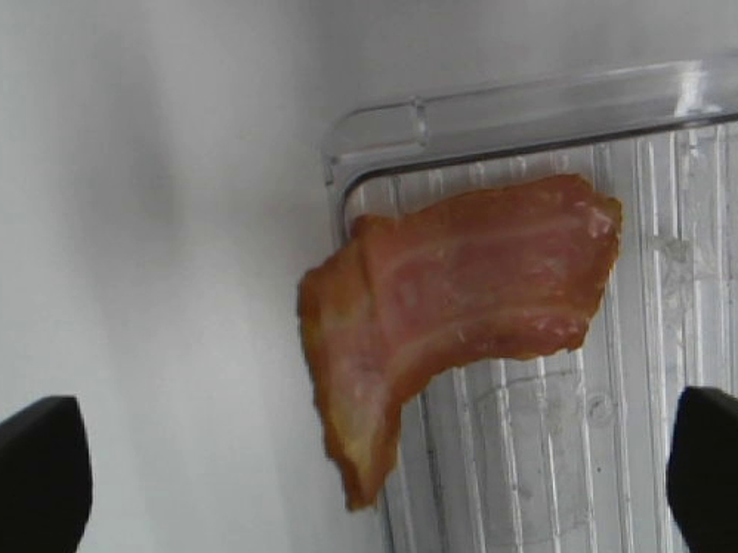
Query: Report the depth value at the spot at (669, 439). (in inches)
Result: 8.6 inches
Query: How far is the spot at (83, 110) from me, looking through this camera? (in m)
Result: 0.181 metres
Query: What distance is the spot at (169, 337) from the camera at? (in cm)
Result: 19.8 centimetres
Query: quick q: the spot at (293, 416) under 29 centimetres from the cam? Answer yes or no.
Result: yes
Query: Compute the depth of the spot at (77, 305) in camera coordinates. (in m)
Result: 0.193 metres
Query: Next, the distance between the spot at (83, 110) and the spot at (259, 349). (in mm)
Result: 76 millimetres
